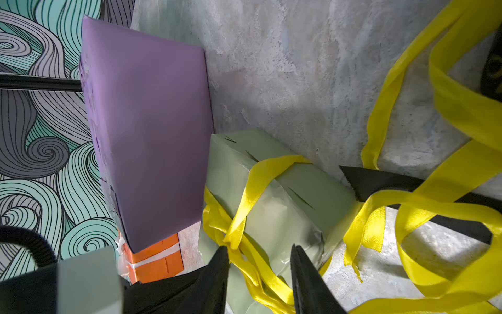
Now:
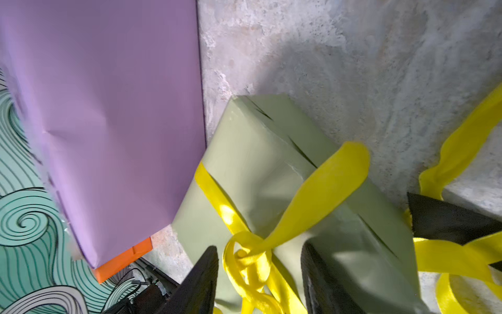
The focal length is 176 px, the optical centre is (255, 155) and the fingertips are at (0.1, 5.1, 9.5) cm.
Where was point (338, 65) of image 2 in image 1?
[294, 83]
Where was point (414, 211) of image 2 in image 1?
[352, 181]
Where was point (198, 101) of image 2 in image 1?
[210, 128]
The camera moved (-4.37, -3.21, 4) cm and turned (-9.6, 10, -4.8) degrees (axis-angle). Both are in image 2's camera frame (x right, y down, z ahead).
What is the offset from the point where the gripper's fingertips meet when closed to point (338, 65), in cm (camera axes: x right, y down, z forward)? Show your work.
Match in image 1: (294, 83)
Lens distortion: small
Corrected for the turn = (294, 83) rotated by (9.6, -10, 4.8) degrees = (272, 51)
Disparity in x = 272 − 338 = -66 px
Pixels from centre = 272 − 255 = 17 px
Depth = (focal length × move right − pixels from centre × move ahead) / disparity = (176 × (-4.37) − 17 × 4) / (-66) = (-769.12 − 68) / (-66) = -837.12 / (-66) = 12.7 cm
Right of the camera ≈ 6.0 cm
Down from the camera ≈ -6.0 cm
Offset = (right, down, depth) − fingertips = (6.0, -6.0, 12.7) − (0.1, 5.1, 9.5) = (5.9, -11.1, 3.2) cm
Between the fingers? no
